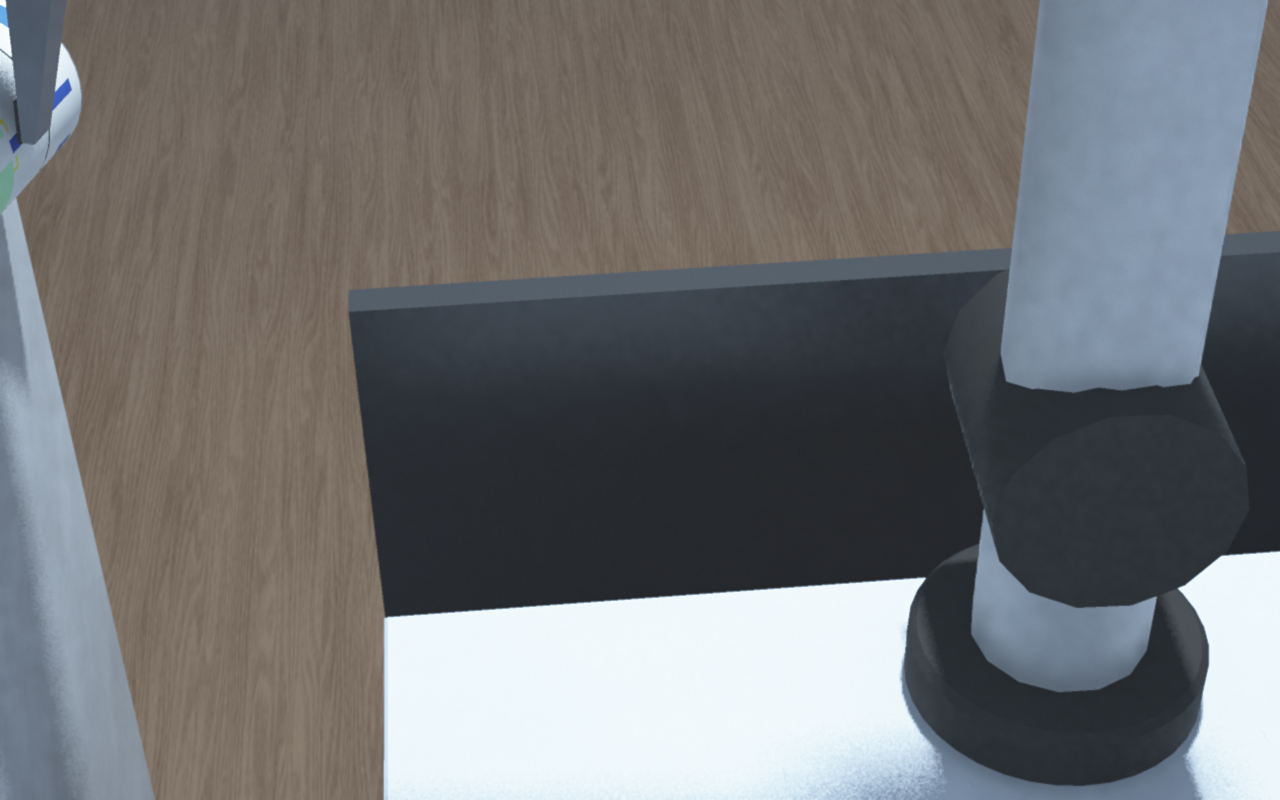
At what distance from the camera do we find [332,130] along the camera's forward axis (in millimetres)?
2879

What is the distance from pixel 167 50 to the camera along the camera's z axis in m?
3.060

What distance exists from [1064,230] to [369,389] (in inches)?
17.36

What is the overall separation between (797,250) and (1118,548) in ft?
5.757

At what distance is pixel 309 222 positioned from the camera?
2701mm

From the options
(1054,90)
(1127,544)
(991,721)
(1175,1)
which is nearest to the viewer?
(1175,1)

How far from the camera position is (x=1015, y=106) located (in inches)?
114.46

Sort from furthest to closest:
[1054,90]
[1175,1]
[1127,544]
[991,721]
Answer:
1. [991,721]
2. [1127,544]
3. [1054,90]
4. [1175,1]

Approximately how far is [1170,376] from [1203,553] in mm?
85

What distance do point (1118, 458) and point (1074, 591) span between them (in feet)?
0.246

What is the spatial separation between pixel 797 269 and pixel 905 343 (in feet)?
0.247

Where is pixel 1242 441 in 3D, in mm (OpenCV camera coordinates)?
(348, 24, 1221)

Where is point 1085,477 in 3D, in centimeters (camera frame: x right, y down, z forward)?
(18.4, 3.2, 87.5)

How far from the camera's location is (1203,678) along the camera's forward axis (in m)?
0.989

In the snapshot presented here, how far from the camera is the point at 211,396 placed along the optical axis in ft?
7.939

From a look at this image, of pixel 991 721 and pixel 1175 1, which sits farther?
pixel 991 721

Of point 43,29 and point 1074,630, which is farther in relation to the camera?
point 1074,630

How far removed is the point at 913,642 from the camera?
1010 millimetres

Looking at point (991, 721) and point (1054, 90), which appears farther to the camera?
point (991, 721)

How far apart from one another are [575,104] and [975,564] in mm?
1957

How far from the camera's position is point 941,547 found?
4.104ft

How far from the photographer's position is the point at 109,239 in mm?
2676

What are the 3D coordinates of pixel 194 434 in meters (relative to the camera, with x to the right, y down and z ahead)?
(-0.499, 0.039, 2.366)
